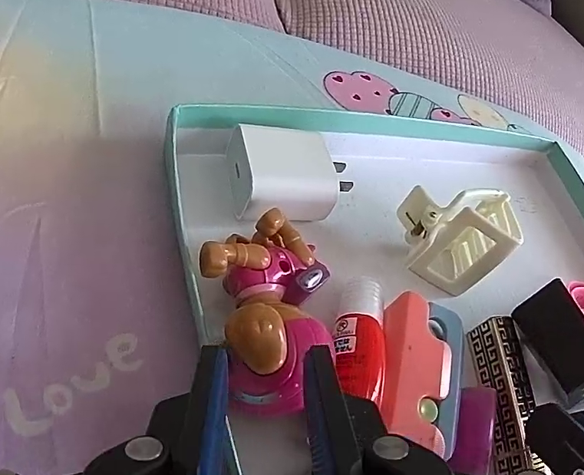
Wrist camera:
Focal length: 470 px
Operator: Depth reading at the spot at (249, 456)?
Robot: approx. 15.2 cm
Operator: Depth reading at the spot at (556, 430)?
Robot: approx. 13.9 cm
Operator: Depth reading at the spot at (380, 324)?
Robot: approx. 17.9 cm
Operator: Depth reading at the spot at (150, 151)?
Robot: approx. 21.3 cm
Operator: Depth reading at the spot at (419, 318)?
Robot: approx. 18.8 cm
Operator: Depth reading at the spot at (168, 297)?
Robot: approx. 17.8 cm
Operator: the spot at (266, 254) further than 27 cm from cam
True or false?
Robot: false
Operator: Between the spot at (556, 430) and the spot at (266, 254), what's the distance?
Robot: approx. 12.5 cm
